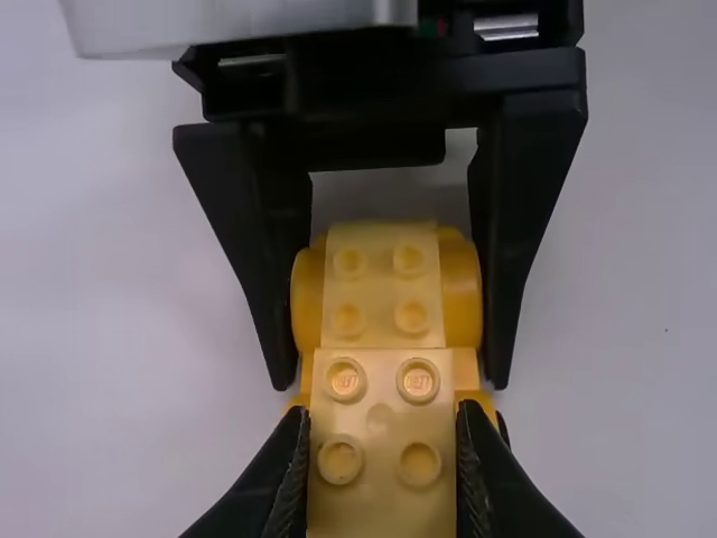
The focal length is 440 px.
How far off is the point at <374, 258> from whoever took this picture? 12.1 centimeters.
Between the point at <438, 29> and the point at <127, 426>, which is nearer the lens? The point at <438, 29>.
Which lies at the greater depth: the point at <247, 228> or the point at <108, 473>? The point at <108, 473>.
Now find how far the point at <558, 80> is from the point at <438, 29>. 2.9 centimeters.
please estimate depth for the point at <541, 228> 10.7 centimeters.
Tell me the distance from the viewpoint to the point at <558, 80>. 9.4 centimeters.
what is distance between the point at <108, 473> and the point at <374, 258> 11.3 centimeters.
